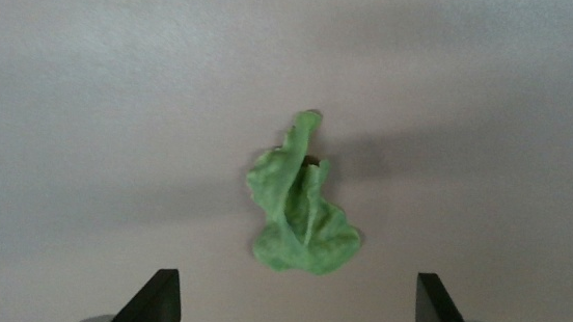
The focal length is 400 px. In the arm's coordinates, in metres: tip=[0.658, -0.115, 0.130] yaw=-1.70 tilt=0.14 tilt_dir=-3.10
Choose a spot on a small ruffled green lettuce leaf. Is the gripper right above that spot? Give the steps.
Small ruffled green lettuce leaf: at (307, 235)
Where the gripper would land: (304, 197)
Offset right in the picture ~ 0.002 m
Offset up in the picture ~ -0.022 m
Picture right, in the arm's axes = (cos(yaw), sin(yaw)) = (cos(-1.70), sin(-1.70)) = (-0.129, -0.992)
Picture up, in the arm's axes = (-sin(yaw), cos(yaw)) = (0.992, -0.129)
Move = offset right * picture right + offset up * picture up = 0.002 * (-0.129, -0.992) + (-0.022) * (0.992, -0.129) = (-0.022, 0.001) m
Target = tip + move = (0.658, -0.115) + (-0.022, 0.001) = (0.636, -0.114) m
Distance to move = sqrt((-0.022)**2 + 0.001**2) = 0.022 m
Lined up (within 0.02 m)? 0.022 >= 0.02, so no
